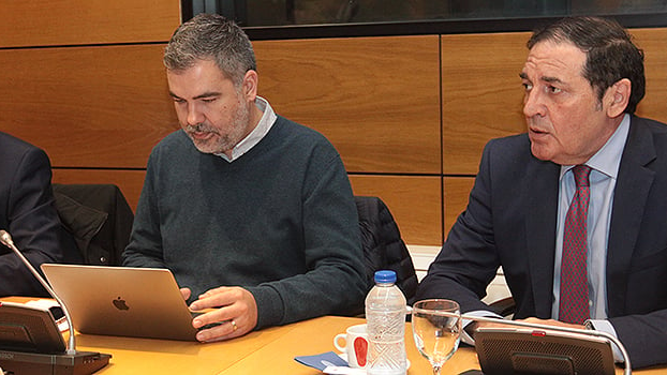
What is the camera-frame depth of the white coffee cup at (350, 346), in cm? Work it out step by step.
Edges: (356, 324), (356, 368)
Actual size parallel to the image plane ≈ 8.6 cm
Apparent size = 368 − 324 = 44 px
Focal length ≈ 940 px
Depth = focal length × actual size / apparent size = 940 × 8.6 / 44 = 183.7 cm
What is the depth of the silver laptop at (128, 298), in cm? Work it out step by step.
Edges: (41, 266), (195, 339)
Actual size parallel to the image plane ≈ 37.9 cm
Apparent size = √((195 − 41)² + (339 − 266)²) = 170 px
Depth = focal length × actual size / apparent size = 940 × 37.9 / 170 = 209.6 cm
